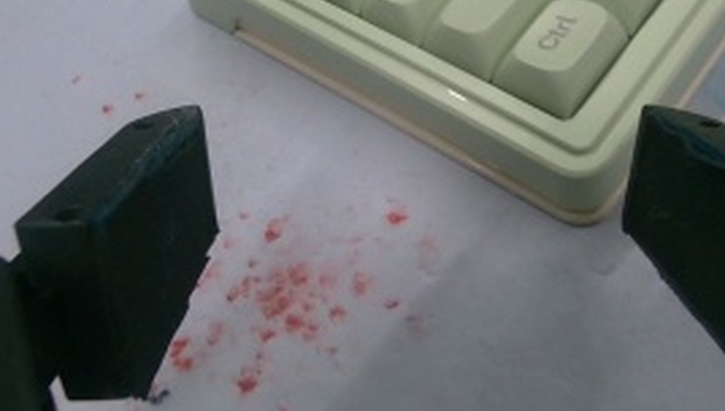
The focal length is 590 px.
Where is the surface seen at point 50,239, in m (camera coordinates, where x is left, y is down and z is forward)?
(0.037, 0.004, 0.072)

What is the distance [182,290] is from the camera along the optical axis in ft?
0.31

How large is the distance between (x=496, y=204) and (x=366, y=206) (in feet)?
0.10

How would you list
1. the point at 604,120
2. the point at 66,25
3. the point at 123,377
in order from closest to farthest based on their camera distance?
the point at 123,377 → the point at 604,120 → the point at 66,25

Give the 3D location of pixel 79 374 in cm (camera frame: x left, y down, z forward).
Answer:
(3.7, 2.2, 7.8)

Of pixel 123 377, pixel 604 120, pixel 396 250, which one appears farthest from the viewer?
pixel 396 250

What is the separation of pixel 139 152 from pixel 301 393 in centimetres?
6.6

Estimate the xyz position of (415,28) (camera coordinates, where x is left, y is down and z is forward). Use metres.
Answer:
(-0.012, -0.039, 0.127)

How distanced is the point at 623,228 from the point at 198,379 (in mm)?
99

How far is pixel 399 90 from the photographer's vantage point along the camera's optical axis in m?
0.13

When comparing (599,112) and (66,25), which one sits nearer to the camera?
(599,112)

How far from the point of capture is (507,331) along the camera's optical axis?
0.12 metres

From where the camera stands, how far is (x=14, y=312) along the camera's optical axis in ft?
0.22

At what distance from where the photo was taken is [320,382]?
0.421ft

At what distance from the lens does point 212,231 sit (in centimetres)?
10.6

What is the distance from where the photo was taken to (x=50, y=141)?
0.635 ft

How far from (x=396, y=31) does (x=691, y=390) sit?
0.305 feet

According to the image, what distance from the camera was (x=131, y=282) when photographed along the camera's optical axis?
0.258 ft

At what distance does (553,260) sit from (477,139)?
1.19 inches

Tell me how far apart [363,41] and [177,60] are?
0.08 m

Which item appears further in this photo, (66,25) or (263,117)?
(66,25)

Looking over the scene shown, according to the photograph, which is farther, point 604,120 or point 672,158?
point 604,120

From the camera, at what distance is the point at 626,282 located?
11.6 centimetres
